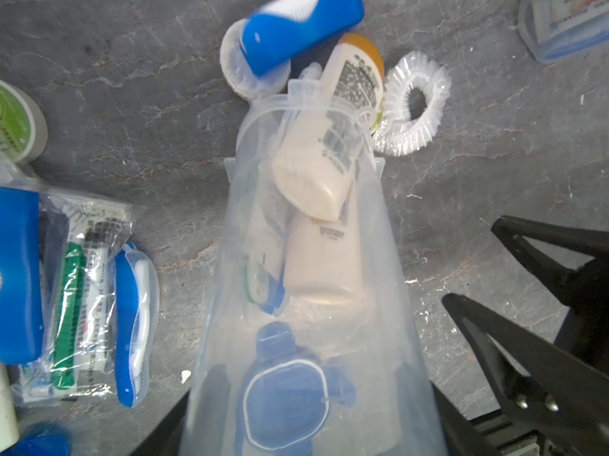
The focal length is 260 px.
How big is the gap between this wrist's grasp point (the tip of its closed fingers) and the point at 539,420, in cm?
13.4

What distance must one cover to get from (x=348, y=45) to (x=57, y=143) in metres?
0.184

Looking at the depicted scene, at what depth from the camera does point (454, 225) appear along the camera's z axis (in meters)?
0.237

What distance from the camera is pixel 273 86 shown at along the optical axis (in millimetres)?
171

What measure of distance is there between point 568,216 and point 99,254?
16.85 inches

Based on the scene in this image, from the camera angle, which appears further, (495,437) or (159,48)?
(159,48)

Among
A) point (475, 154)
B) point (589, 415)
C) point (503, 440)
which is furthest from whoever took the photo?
point (475, 154)

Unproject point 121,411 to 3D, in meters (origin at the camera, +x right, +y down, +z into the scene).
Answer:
(-0.136, 0.129, 0.193)

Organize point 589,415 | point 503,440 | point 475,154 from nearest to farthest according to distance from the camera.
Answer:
point 503,440
point 589,415
point 475,154

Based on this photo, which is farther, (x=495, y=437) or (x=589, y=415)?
(x=589, y=415)

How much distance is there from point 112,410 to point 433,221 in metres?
0.295

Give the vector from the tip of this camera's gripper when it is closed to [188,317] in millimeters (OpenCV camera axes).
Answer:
(-89, 12, 98)

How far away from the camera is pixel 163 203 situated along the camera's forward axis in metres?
0.177

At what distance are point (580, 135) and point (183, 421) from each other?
1.299ft

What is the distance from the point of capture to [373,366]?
0.208 feet

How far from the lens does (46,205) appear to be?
0.145 m

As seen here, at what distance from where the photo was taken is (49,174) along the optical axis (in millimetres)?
160

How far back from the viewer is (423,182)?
223 millimetres

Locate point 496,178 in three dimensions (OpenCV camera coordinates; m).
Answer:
(0.186, -0.045, 0.241)

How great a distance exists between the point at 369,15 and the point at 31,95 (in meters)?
0.223

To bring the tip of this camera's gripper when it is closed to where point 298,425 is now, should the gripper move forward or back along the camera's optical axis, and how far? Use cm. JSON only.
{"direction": "back", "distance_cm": 3.5}

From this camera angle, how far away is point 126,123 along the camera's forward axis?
16.5 cm

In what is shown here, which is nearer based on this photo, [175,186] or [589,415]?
[589,415]

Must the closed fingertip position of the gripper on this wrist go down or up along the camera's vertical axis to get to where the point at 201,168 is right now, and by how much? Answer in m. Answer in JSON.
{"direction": "up", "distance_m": 0.090}

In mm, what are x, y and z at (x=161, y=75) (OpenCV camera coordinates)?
(-91, -90, 165)

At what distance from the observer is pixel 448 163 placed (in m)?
0.225

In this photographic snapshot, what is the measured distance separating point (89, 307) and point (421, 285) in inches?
10.10
